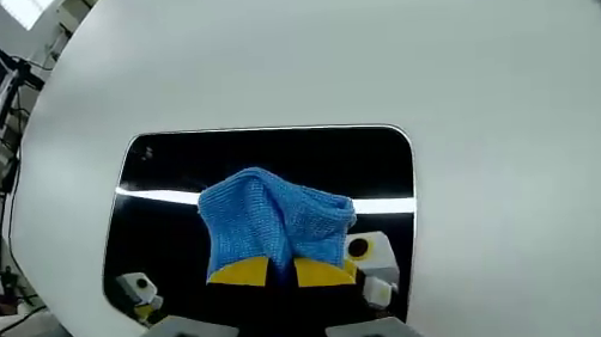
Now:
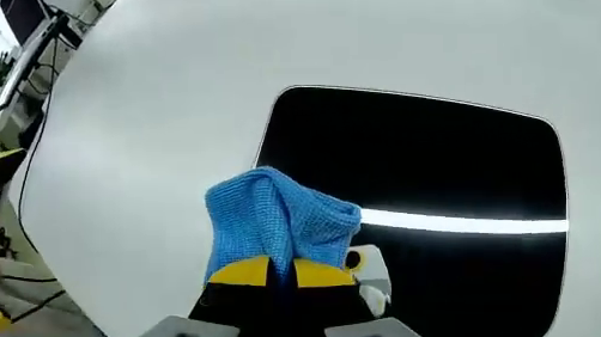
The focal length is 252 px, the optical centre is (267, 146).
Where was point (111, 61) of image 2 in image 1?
[53, 112]
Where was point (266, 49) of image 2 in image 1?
[132, 97]
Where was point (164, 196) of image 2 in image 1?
[76, 223]
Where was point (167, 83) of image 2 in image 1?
[79, 133]
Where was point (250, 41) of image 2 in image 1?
[125, 90]
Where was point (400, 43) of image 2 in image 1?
[228, 67]
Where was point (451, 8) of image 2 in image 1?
[305, 5]
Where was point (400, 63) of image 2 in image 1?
[220, 91]
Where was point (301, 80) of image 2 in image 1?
[145, 124]
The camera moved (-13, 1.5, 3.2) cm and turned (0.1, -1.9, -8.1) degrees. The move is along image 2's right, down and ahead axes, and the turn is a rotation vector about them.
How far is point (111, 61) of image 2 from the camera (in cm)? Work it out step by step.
Same point in image 1: (53, 112)
Lens distortion: too large to triangulate
Depth by eye ≈ 31.9 cm
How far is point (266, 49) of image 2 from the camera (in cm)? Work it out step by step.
Same point in image 1: (132, 97)
Lens distortion: too large to triangulate
Depth by eye ≈ 21.9 cm
